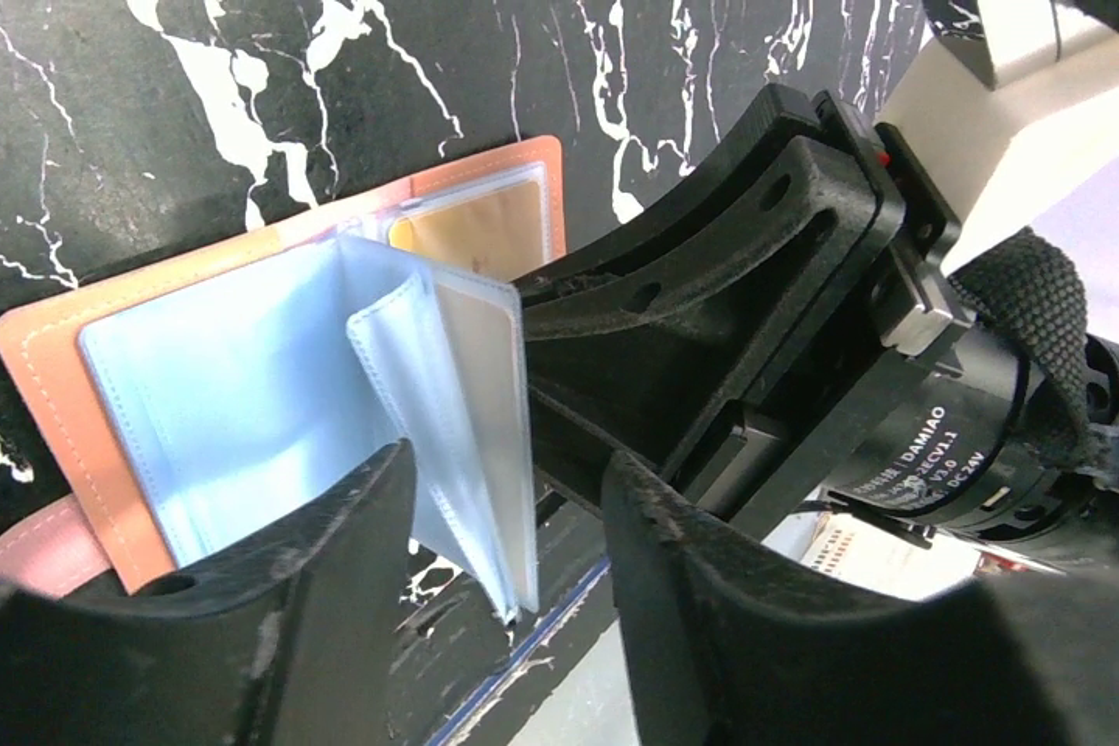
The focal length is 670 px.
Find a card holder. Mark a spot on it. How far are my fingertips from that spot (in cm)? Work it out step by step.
Where the fingertips would meet: at (502, 459), depth ≈ 14.9 cm
Card holder: at (339, 348), depth ≈ 17.6 cm
Ahead = object depth − fingertip depth = 17.6 − 14.9 = 2.7 cm
Right of the fingertips ≈ -4.3 cm
Down from the fingertips ≈ -2.6 cm
Total distance = √(ahead² + right² + down²) = √(2.7² + (-4.3)² + (-2.6)²) = 5.7 cm
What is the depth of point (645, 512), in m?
0.104
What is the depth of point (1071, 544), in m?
0.155
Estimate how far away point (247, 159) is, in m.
0.147
